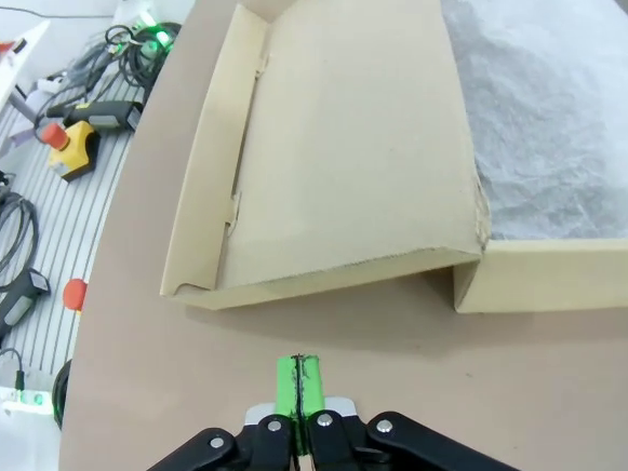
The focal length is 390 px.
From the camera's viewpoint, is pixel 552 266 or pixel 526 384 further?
pixel 526 384

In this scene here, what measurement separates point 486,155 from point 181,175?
271 mm

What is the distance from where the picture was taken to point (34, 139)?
73.3cm

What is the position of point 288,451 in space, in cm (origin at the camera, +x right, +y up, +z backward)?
(-0.6, -5.4, -8.7)

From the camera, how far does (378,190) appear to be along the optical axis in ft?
0.634

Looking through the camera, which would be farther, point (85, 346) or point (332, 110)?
point (85, 346)

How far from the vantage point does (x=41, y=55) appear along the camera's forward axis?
1631 mm

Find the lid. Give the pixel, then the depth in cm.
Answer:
(334, 140), 23.9 cm

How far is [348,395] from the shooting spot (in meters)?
0.246

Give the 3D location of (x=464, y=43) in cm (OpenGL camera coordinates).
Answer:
(11.1, 14.1, -25.0)

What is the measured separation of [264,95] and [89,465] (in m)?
0.379

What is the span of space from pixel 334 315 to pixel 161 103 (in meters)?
0.318

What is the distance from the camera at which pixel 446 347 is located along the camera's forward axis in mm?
242

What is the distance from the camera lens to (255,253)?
10.84 inches

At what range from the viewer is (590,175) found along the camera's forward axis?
18.3 centimetres

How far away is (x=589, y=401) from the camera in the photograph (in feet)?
0.658

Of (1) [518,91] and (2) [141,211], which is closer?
(1) [518,91]

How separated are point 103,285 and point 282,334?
18.8 cm
